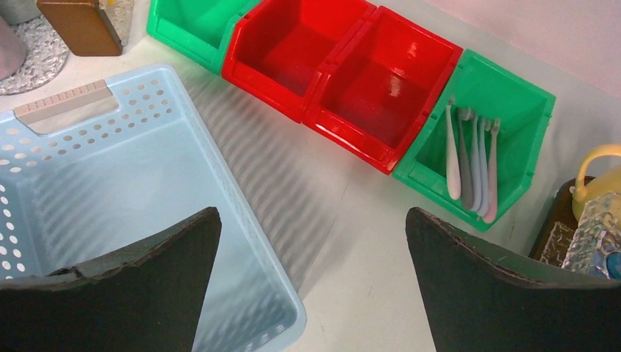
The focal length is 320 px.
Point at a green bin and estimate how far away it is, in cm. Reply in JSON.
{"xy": [505, 110], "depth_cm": 40.5}
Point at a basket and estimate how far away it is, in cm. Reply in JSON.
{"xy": [146, 176], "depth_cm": 35.4}
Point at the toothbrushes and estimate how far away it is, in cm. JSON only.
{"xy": [472, 158], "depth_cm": 36.6}
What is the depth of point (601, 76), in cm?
49.4
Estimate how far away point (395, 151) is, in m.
0.345
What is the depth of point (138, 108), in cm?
34.3
